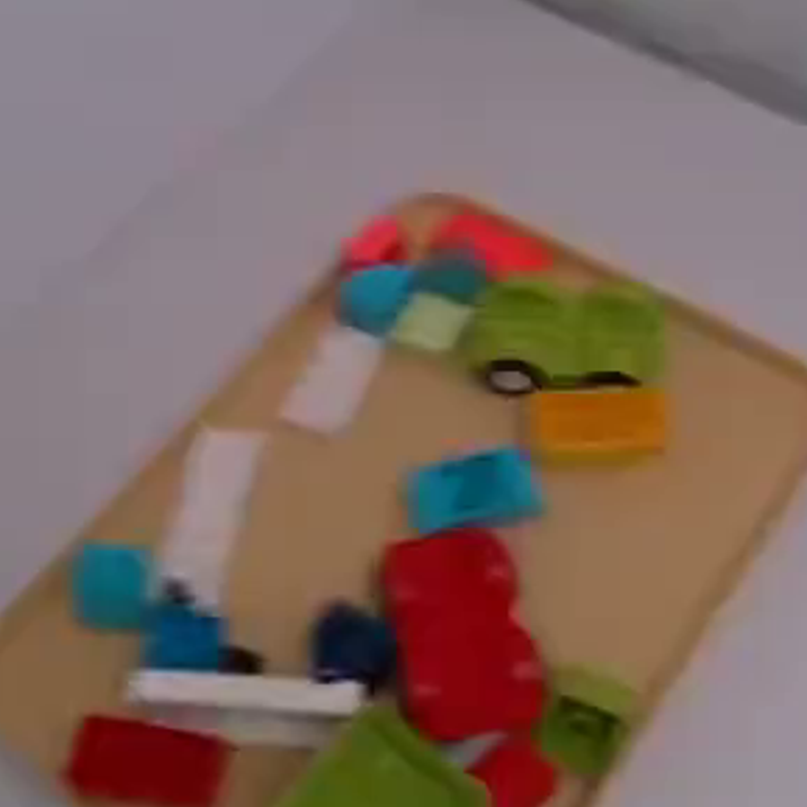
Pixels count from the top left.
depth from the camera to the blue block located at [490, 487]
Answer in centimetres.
~51.4 cm
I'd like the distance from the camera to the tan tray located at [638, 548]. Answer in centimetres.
~51.2 cm
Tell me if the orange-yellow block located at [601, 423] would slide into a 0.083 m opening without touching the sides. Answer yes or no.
yes
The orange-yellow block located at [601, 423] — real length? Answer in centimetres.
~6.5 cm
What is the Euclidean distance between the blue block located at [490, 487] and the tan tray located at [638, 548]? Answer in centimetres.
~7.5 cm
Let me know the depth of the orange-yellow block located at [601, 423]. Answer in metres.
~0.527 m
